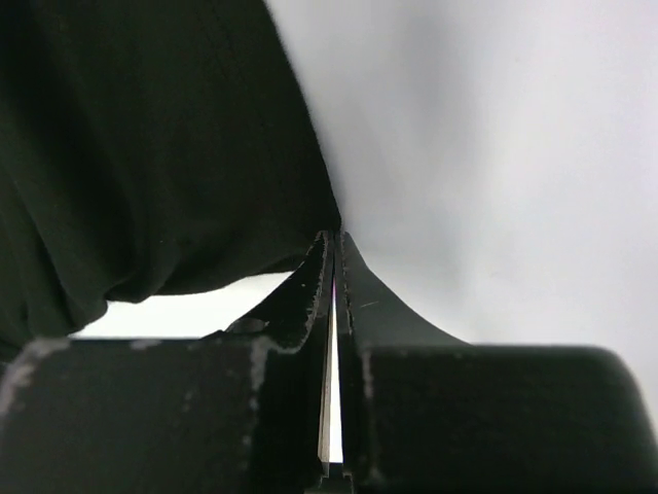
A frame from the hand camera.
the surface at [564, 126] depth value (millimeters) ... 109
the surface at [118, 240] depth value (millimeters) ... 206
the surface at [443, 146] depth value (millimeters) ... 121
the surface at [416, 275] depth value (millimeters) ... 140
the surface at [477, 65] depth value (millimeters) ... 110
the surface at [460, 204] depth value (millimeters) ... 126
